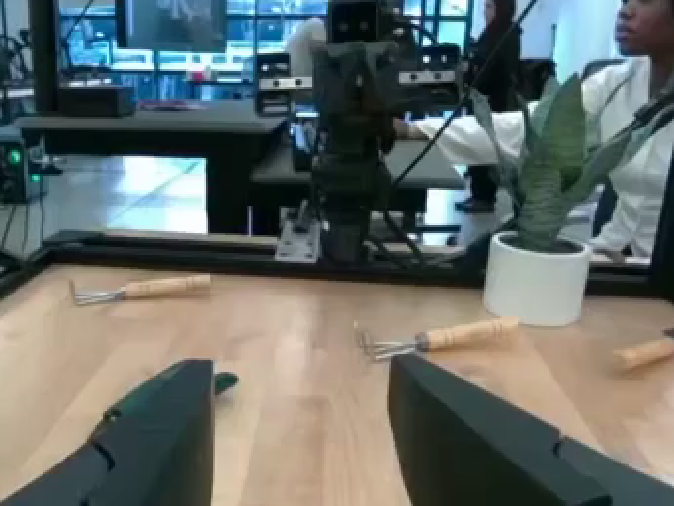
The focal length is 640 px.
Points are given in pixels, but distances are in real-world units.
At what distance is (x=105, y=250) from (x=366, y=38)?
405mm

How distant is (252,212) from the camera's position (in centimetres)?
106.1

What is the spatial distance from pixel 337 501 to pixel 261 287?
1.219 ft

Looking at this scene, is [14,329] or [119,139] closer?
[14,329]

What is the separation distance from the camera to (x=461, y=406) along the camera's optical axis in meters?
0.086

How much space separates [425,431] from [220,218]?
100.0cm

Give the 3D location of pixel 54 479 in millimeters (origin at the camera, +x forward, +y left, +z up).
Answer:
(61, 29, -23)

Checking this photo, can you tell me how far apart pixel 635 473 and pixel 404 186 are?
3.108ft

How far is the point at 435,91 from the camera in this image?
58.8 cm

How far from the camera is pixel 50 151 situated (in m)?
1.082

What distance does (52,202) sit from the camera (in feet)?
11.945

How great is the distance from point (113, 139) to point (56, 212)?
265.4 cm

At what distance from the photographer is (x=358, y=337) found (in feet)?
1.994

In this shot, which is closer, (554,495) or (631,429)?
(554,495)

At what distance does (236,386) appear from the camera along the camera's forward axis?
1.641 ft

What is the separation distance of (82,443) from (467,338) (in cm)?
35.1

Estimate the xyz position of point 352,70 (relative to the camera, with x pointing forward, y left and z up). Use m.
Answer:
(0.545, -0.011, 0.152)

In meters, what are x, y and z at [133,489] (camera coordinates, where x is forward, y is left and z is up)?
(0.060, 0.020, -0.023)

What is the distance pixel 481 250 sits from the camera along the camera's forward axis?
2.517 ft

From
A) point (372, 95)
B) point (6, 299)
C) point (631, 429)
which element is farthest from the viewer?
point (6, 299)

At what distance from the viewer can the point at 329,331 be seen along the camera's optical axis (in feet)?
2.030

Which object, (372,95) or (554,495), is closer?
(554,495)

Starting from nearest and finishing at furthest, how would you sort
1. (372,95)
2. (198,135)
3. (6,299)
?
(372,95)
(6,299)
(198,135)
